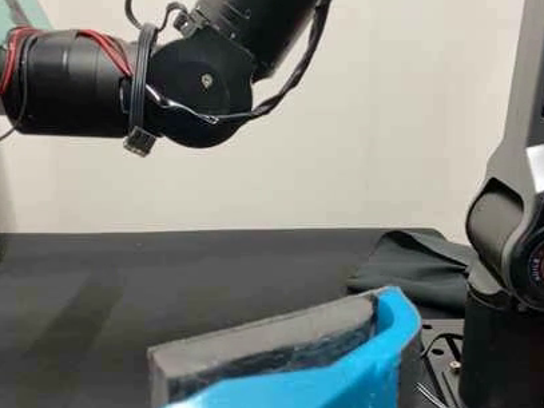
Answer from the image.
How far into the scene is the surface at (42, 242), counting from the camera? 79.6 centimeters
Please report the distance between the lens and the surface at (10, 139). 80.3 centimeters
Please give distance of the surface at (512, 405) from the surface at (255, 217). 50.6 centimeters
So how far away from us is the surface at (255, 217) in this picture? 83.6 centimeters
